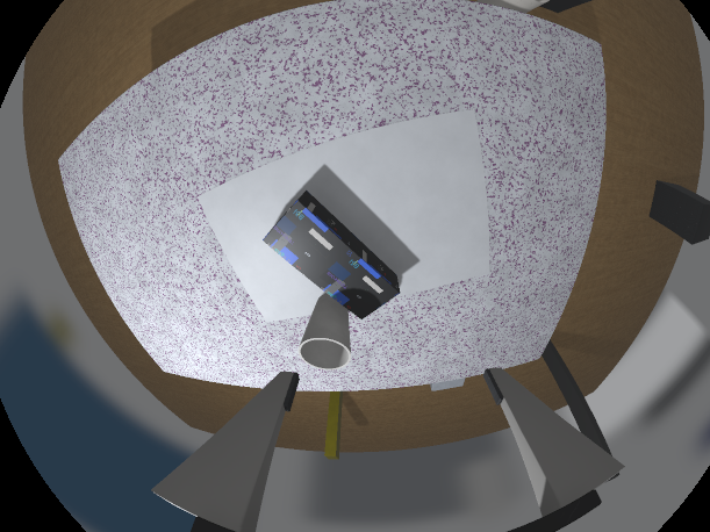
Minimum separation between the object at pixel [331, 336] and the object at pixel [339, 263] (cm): 1.6 cm
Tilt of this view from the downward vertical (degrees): 32°
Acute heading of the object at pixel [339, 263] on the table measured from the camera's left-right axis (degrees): 45°
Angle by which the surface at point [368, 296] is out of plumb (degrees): 90°
